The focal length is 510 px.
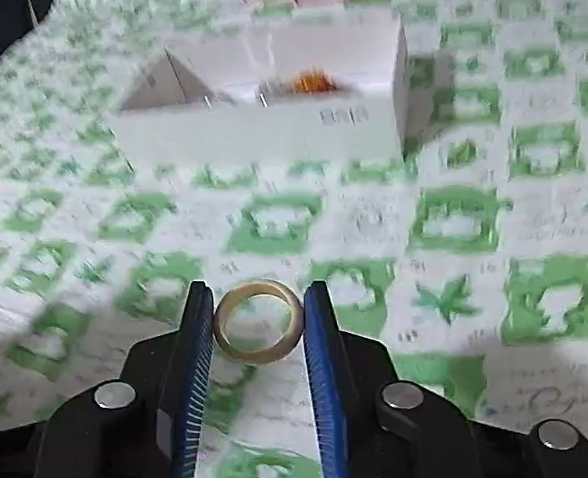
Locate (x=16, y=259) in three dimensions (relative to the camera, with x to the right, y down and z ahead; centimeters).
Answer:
(-18.2, 1.8, 30.4)

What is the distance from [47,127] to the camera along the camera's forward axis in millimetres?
430

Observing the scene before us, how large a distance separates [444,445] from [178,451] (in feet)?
0.13

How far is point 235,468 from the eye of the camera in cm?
18.2

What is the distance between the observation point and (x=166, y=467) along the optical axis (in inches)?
2.71

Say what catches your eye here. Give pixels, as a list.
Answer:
- pale jade-coloured ring (258, 323)

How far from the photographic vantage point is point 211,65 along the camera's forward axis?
1.223 ft

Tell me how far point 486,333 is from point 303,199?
0.13m

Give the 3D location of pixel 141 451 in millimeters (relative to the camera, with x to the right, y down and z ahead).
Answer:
(-22, 33, 71)

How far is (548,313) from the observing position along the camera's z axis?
7.59 inches

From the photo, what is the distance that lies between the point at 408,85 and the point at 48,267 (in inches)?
10.17

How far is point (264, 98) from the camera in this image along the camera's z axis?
36.1 centimetres

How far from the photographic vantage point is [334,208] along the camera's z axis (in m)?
0.27

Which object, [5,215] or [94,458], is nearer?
[94,458]

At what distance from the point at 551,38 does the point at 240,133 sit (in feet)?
0.80

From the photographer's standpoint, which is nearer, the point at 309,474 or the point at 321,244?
the point at 309,474

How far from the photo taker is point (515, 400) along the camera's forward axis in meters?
0.17

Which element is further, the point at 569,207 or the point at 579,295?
the point at 569,207
